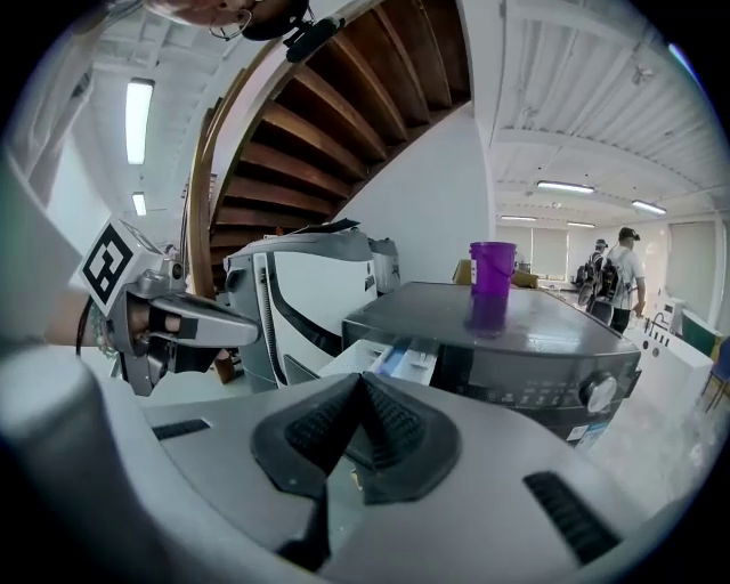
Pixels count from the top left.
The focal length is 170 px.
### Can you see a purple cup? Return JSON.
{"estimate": true}

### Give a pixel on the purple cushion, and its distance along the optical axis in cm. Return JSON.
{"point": null, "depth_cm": null}

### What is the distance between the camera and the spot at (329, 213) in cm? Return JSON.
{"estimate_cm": 187.0}

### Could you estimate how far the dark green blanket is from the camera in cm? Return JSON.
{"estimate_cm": null}

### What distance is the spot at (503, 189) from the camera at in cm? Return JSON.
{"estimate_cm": 294.1}

